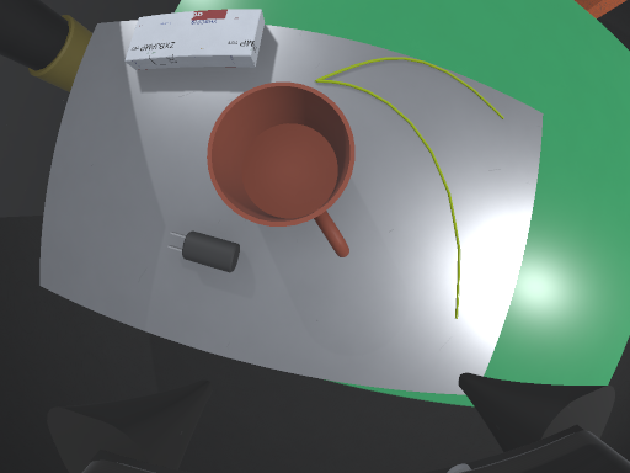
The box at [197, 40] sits 24 centimeters from the camera.
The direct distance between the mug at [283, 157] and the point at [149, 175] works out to 13 centimeters.
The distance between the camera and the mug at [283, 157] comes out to 27 centimeters.
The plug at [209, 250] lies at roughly 25 centimeters from the camera.
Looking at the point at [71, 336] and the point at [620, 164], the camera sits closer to the point at [620, 164].
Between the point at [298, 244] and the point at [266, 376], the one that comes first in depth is the point at [298, 244].
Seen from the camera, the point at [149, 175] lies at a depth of 27 centimeters.
